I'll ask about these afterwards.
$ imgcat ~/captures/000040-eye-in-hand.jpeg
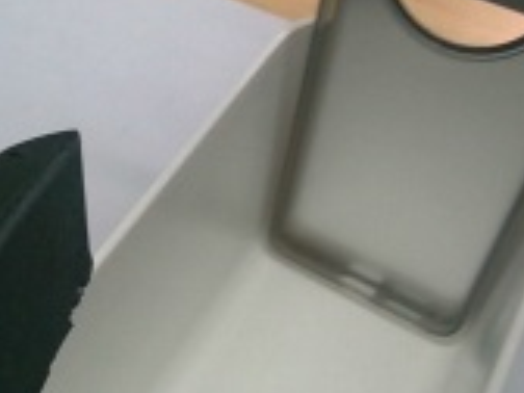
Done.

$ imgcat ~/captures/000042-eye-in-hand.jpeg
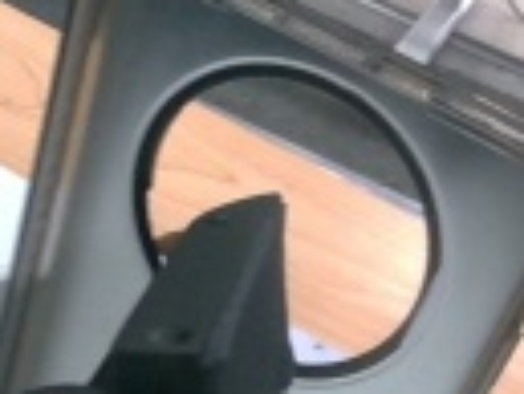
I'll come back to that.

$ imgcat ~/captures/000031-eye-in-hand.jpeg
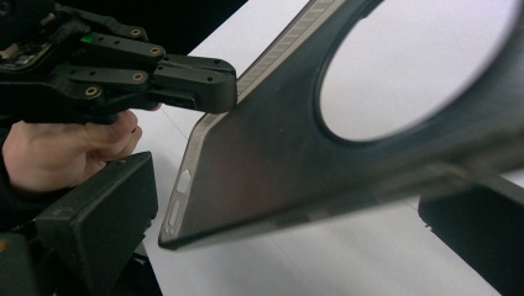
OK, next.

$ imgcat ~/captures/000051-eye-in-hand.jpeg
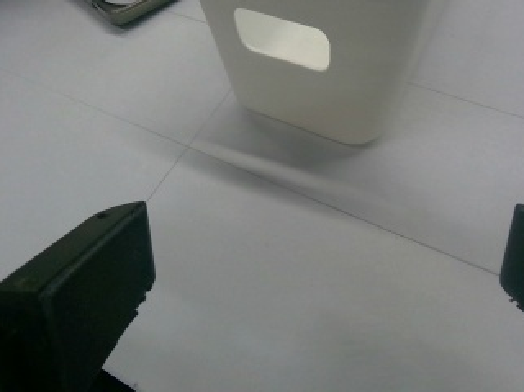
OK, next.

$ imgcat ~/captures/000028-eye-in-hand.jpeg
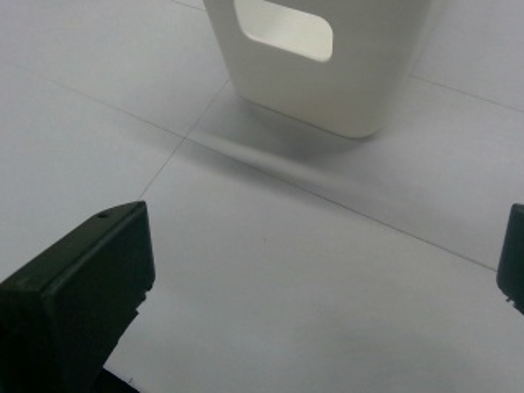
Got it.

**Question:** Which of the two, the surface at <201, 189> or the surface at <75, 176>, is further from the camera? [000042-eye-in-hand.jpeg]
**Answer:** The surface at <201, 189>.

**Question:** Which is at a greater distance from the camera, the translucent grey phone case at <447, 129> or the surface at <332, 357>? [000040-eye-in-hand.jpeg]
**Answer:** The surface at <332, 357>.

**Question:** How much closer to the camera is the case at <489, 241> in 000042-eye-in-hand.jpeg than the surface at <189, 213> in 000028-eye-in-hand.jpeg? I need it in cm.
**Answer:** 5.4 centimeters.

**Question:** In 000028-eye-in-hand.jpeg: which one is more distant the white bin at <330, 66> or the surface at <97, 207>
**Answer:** The surface at <97, 207>.

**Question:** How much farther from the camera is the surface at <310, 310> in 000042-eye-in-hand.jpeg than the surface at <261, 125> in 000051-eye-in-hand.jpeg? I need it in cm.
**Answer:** 12.4 centimeters.

